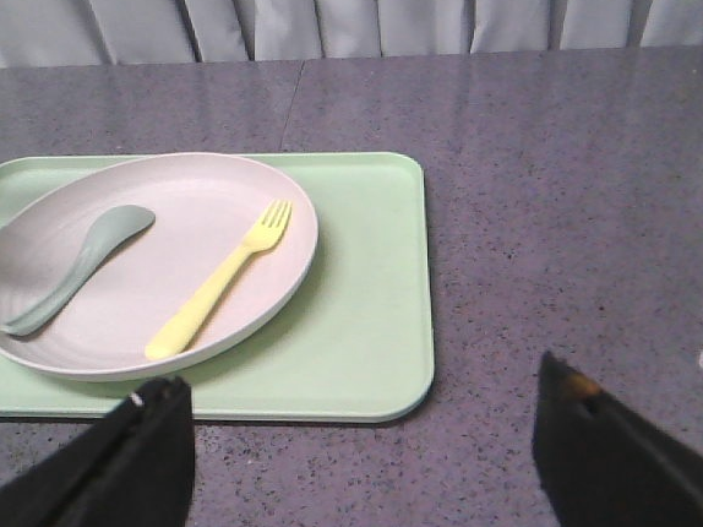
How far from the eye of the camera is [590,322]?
37.5cm

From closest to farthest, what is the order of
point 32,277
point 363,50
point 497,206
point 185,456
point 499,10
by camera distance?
point 185,456 → point 32,277 → point 497,206 → point 499,10 → point 363,50

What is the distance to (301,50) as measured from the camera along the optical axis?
2.334 ft

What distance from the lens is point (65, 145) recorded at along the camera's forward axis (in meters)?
0.58

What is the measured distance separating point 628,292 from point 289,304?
8.66 inches

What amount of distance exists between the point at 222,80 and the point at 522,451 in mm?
527

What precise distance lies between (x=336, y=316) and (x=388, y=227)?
99 mm

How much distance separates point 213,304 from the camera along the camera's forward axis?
0.40 metres

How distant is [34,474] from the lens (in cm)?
8.1

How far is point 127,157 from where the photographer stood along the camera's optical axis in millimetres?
537

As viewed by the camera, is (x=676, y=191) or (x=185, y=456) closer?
(x=185, y=456)

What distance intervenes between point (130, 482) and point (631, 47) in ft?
2.43

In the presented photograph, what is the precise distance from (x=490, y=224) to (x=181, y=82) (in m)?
0.41

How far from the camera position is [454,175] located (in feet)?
1.66

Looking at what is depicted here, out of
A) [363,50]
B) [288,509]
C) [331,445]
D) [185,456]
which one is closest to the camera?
[185,456]

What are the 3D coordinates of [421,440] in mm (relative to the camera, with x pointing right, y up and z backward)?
(37, -93, -319)

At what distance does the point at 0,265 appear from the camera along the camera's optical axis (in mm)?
409

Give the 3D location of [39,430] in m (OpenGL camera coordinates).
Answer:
(-0.172, -0.092, -0.337)

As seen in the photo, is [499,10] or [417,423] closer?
[417,423]

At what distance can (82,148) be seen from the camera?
0.57 m

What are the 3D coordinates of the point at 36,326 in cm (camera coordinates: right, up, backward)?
(-19.9, -4.0, -38.3)

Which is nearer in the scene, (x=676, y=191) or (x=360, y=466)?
(x=360, y=466)

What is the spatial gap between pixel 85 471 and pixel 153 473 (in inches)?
0.72
